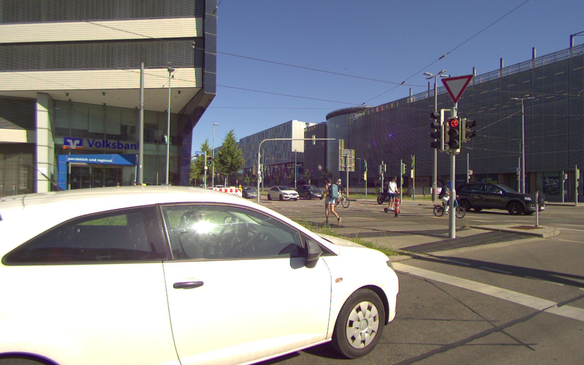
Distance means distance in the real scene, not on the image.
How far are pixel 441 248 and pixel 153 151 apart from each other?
31407mm

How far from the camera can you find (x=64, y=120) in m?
29.1

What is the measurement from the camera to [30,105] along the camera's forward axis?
28068 millimetres

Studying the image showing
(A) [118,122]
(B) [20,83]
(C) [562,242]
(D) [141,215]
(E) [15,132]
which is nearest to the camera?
(D) [141,215]

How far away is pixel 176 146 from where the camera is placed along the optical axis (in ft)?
110

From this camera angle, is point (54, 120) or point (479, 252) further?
point (54, 120)

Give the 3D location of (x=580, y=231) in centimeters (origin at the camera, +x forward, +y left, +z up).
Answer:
(1061, -909, -147)

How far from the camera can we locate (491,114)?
63808 millimetres

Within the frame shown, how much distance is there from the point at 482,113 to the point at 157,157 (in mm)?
61474

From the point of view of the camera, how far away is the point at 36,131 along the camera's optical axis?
2642 cm

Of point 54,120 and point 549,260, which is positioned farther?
point 54,120

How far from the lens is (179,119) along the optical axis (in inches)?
1351

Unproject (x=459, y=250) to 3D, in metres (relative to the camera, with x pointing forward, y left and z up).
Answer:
(7.26, -3.62, -1.41)

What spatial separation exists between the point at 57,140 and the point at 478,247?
3318 centimetres

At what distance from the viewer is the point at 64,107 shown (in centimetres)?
2926

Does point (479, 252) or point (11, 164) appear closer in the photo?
point (479, 252)

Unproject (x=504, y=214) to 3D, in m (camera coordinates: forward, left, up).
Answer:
(16.09, -10.21, -1.46)

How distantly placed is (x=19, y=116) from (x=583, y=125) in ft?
237

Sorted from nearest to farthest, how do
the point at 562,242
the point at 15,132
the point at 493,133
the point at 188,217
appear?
the point at 188,217
the point at 562,242
the point at 15,132
the point at 493,133

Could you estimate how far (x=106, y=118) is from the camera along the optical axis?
30790mm

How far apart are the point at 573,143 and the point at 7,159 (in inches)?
2892

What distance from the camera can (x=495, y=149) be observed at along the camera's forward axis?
63.2m

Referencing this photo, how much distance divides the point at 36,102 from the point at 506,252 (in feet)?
107
